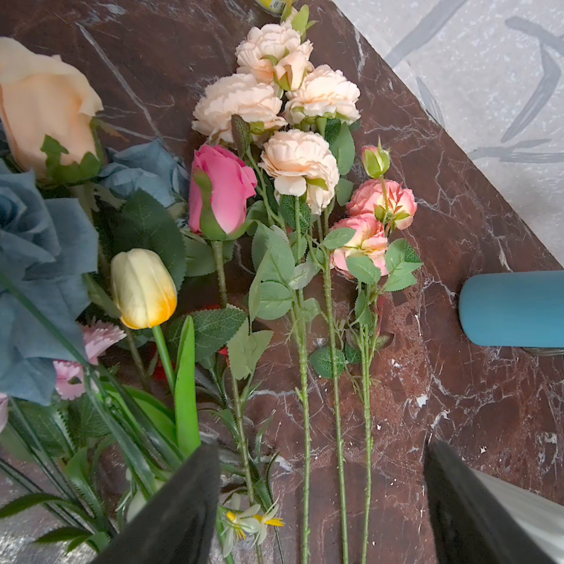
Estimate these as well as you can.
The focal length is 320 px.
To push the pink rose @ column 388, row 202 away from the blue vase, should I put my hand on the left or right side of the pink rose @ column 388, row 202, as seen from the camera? right
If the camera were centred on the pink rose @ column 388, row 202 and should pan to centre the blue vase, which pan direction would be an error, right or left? left
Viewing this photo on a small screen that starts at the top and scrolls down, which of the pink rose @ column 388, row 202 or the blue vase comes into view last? the blue vase
